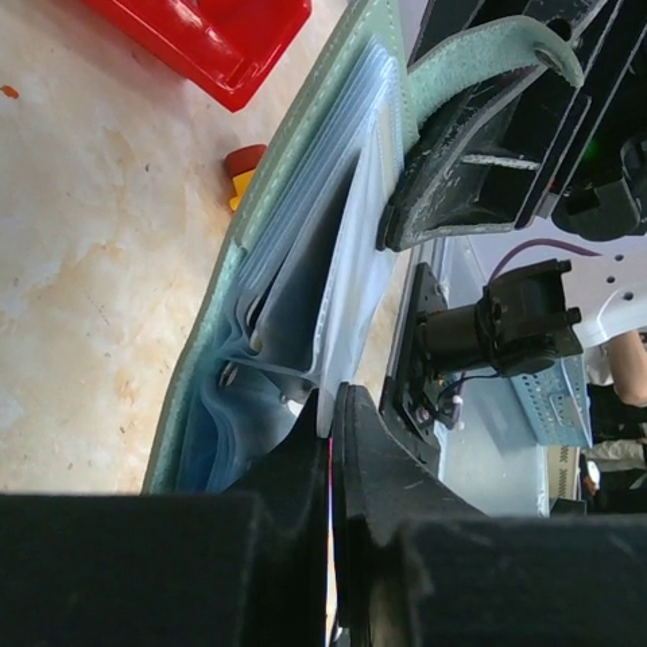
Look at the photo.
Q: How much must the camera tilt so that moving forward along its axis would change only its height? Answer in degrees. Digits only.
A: 62
